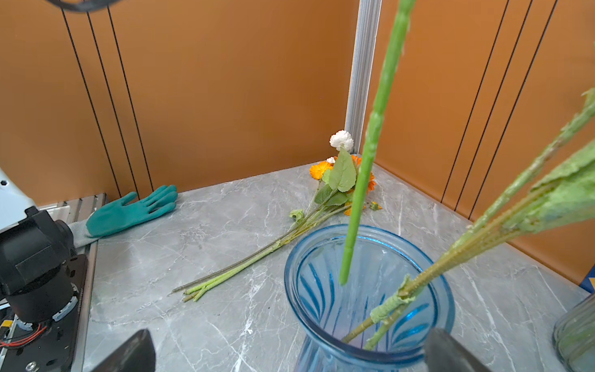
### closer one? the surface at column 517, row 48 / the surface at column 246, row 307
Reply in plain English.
The surface at column 246, row 307, it seems.

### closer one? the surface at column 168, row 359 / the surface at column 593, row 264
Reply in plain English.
The surface at column 168, row 359, it seems.

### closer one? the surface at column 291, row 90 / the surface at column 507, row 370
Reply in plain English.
The surface at column 507, row 370, it seems.

